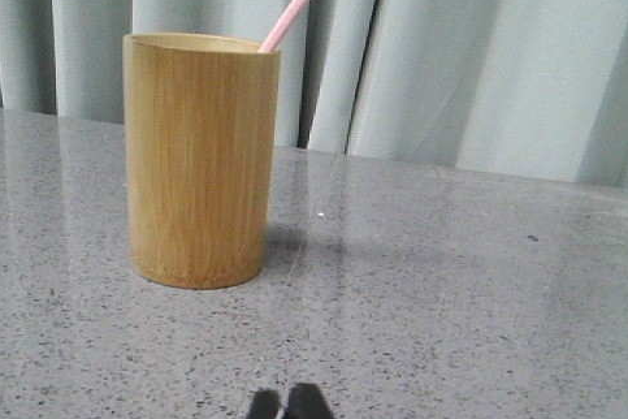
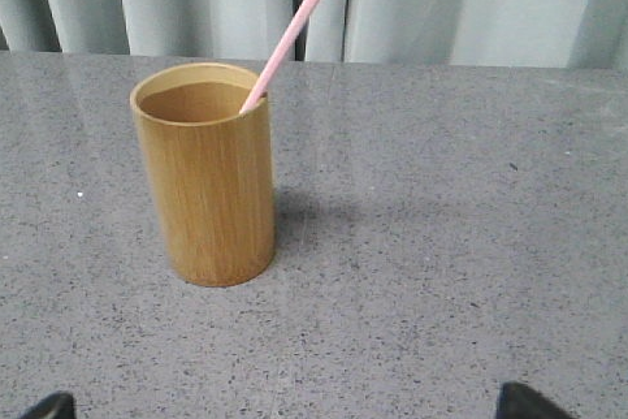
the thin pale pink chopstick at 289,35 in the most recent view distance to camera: 13.8 inches.
